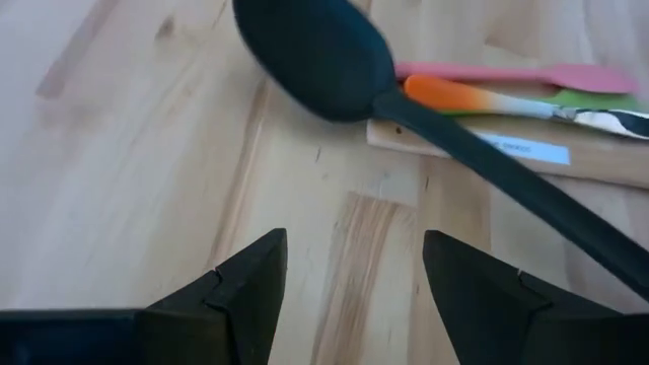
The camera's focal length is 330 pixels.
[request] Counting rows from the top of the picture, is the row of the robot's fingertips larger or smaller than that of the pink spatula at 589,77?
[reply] Larger.
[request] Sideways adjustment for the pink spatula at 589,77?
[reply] Right 18 centimetres.
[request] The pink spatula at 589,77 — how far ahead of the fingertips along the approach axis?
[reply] 16 centimetres.
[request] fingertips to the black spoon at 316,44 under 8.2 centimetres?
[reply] No.
